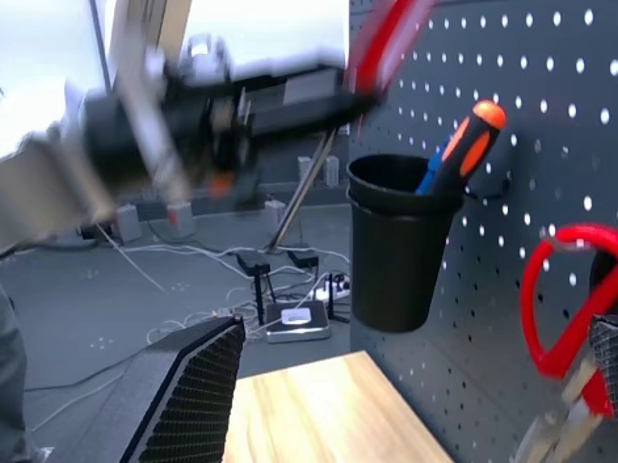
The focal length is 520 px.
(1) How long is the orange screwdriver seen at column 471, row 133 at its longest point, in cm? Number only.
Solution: 6.5
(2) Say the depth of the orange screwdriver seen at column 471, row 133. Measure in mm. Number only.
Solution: 319
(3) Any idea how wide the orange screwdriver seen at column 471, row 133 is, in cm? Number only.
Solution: 2.4
